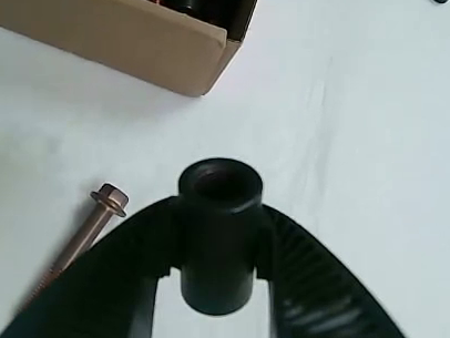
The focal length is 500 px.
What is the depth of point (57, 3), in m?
0.237
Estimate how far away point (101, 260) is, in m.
0.107
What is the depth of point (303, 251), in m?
0.114
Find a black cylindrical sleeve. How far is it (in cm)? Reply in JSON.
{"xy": [220, 212], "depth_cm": 11.3}
